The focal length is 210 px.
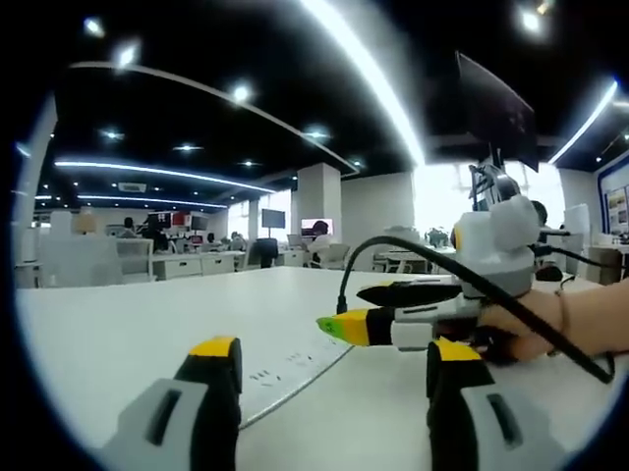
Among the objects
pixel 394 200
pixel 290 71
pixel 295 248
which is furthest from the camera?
pixel 394 200

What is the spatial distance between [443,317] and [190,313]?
0.361 meters

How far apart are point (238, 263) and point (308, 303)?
2.198m

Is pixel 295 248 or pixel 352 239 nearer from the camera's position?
pixel 295 248

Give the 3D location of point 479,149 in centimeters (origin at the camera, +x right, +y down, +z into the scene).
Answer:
(322.4, -198.8, 327.9)

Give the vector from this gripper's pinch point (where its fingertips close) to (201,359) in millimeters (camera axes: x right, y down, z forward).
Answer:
(-61, 9, -47)

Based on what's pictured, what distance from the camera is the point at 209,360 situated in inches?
3.05

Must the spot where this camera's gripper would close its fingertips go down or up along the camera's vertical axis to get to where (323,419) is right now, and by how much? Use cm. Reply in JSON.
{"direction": "down", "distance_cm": 7.0}

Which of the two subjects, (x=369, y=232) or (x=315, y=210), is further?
(x=369, y=232)

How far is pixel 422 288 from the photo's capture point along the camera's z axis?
196 mm

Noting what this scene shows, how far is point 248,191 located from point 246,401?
21.150 feet

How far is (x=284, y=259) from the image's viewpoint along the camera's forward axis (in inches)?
111.17

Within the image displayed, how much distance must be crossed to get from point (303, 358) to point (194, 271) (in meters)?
2.014

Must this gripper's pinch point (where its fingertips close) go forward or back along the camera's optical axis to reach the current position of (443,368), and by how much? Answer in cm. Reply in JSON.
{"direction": "back", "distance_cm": 5.1}

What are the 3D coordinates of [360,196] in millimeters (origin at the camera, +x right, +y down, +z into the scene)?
(850, -1244, 5597)

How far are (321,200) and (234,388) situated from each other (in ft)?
14.615

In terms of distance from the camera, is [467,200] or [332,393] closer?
[332,393]

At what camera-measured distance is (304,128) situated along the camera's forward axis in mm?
3287

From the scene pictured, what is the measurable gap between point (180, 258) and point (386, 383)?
2076 mm

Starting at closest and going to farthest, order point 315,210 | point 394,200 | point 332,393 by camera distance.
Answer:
point 332,393 → point 315,210 → point 394,200

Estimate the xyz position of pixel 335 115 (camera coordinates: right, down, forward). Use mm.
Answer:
(102, -2069, 2943)

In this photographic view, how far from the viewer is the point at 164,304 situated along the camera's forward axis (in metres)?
0.298

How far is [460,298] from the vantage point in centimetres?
13.7

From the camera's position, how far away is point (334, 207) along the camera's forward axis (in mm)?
4738

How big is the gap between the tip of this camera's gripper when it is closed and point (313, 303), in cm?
27.0

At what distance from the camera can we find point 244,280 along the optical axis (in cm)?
61.8

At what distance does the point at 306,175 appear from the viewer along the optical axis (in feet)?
15.397
